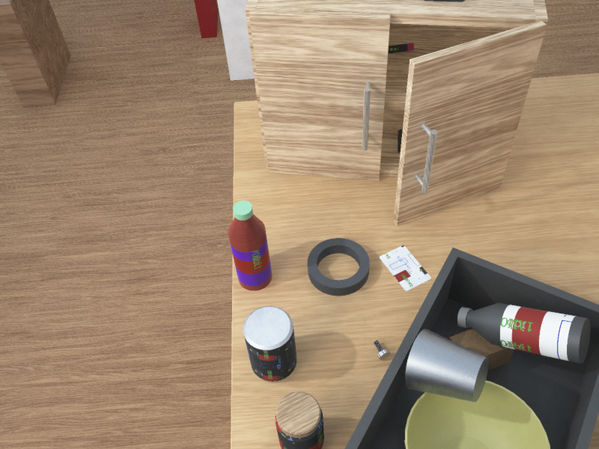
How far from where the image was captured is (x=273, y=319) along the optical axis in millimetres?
910

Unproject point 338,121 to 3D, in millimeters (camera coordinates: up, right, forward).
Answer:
(189, 71, 1127)

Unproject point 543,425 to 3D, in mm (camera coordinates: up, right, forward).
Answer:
(-292, 356, 895)

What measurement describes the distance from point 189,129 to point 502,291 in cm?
160.9

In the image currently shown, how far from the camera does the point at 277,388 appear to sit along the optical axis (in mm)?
956

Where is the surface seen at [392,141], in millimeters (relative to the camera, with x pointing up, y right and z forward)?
(173, 194, 1279)

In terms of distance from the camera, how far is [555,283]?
1.05 meters

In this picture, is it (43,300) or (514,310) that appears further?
(43,300)

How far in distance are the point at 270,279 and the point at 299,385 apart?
0.20 m

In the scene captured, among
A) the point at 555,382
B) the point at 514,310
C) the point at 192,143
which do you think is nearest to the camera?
the point at 514,310

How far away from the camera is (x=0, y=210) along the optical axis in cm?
209.5

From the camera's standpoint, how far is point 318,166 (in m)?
1.22

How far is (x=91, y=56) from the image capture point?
2.66m

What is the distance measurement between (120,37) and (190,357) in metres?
1.67

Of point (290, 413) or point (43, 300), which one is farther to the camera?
point (43, 300)

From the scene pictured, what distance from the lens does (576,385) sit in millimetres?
932

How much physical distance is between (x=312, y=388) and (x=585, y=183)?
26.66 inches

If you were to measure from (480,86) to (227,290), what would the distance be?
108.7cm

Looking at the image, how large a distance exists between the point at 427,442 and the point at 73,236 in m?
1.48

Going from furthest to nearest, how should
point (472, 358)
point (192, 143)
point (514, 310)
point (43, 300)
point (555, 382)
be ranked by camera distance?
point (192, 143), point (43, 300), point (555, 382), point (514, 310), point (472, 358)

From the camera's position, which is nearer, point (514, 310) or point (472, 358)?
point (472, 358)

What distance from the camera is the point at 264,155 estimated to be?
1.24 meters

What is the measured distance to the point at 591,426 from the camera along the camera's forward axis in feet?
2.54
